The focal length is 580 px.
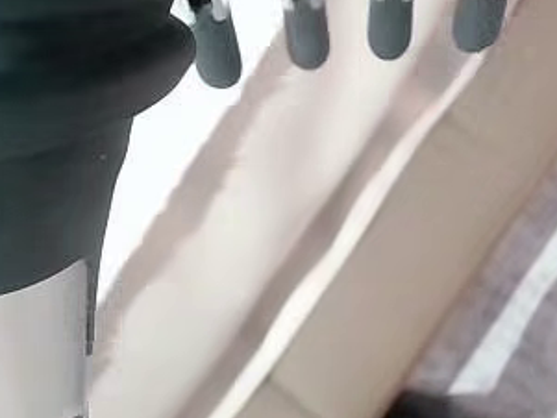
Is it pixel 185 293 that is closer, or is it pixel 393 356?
pixel 185 293

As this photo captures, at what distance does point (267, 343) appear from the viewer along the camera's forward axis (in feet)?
1.271

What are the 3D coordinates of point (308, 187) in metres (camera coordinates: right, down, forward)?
(0.017, -0.013, 0.333)

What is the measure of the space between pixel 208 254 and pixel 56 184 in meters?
0.251

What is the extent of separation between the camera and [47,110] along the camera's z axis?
0.175 feet

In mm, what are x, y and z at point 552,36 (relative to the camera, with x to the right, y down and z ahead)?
(191, -121, 388)

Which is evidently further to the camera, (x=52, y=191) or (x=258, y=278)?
(x=258, y=278)

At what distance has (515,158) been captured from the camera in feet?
1.279

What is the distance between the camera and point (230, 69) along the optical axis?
5.91 inches

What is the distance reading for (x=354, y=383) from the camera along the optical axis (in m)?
0.396

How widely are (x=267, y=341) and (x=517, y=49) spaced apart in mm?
260

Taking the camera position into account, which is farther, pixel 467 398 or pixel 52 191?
pixel 467 398

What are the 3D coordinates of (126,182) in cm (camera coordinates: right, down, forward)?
(-6.6, -1.3, 26.4)

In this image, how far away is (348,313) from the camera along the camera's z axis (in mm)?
393

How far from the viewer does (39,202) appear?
5.7 centimetres

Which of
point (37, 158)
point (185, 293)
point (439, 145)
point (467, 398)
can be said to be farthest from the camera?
point (467, 398)

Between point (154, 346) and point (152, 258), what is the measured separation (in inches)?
2.25

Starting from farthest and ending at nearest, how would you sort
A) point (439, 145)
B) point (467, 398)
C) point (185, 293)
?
1. point (467, 398)
2. point (439, 145)
3. point (185, 293)

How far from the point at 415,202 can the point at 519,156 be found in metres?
0.080

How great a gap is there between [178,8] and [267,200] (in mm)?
200

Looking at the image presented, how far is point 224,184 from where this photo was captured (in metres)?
0.290

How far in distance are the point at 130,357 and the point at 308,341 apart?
127mm

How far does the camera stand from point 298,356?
0.393 meters
